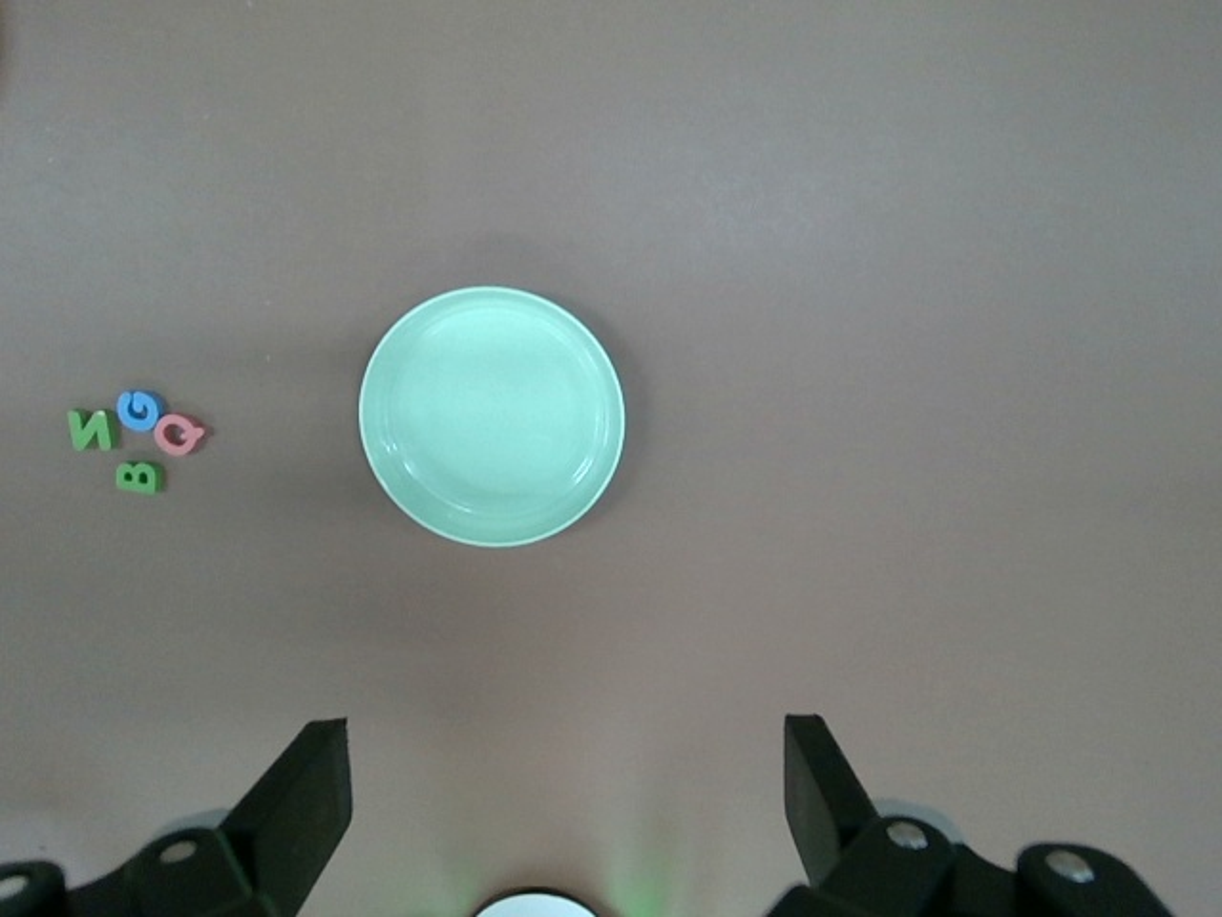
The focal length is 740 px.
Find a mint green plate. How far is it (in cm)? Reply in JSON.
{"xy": [489, 390], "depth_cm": 56.8}
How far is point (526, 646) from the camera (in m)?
0.628
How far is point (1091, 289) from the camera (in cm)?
55.3
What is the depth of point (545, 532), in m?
0.576
